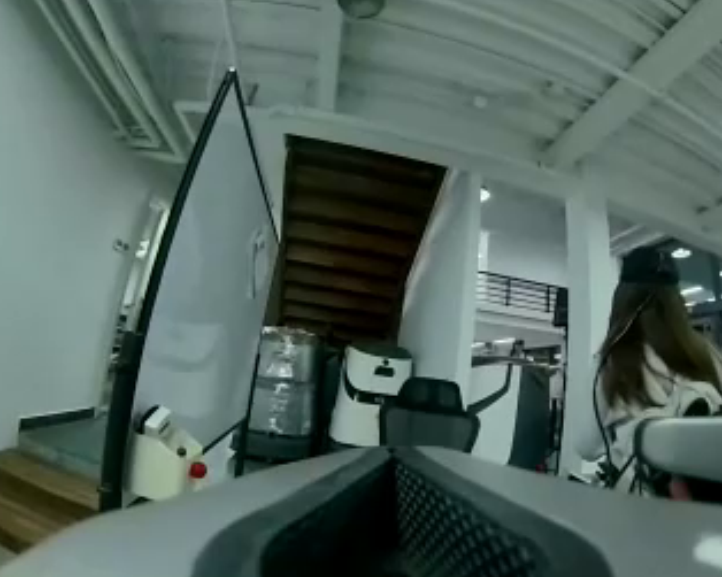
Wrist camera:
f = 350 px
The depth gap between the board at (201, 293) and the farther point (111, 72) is 101 cm.
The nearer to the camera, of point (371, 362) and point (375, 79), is point (375, 79).
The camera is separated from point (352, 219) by 310 cm.
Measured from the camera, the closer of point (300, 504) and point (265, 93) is point (300, 504).
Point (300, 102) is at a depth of 212 cm.
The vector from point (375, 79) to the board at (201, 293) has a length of 186 cm.
